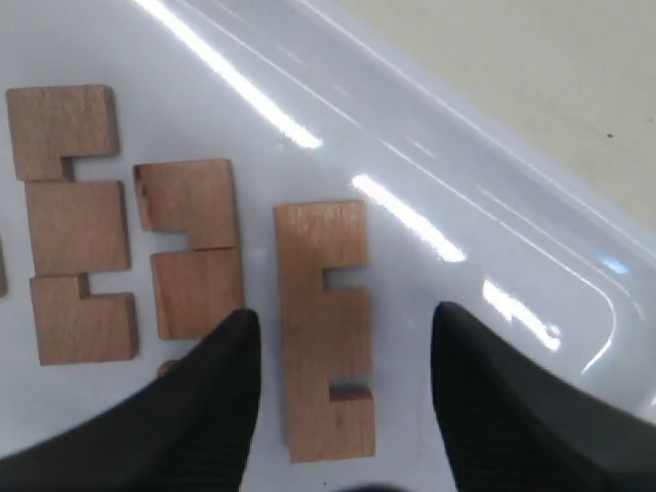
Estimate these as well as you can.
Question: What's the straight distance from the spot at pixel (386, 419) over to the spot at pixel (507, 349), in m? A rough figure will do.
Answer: Straight line: 0.07 meters.

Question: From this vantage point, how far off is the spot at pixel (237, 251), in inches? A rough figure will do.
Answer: Depth: 6 inches.

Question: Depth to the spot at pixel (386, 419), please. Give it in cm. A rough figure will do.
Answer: Somewhere near 15 centimeters.

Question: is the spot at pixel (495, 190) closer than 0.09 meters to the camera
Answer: no

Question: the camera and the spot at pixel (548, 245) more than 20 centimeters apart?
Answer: no

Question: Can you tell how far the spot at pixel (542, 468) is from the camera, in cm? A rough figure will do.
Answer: The depth is 6 centimeters.

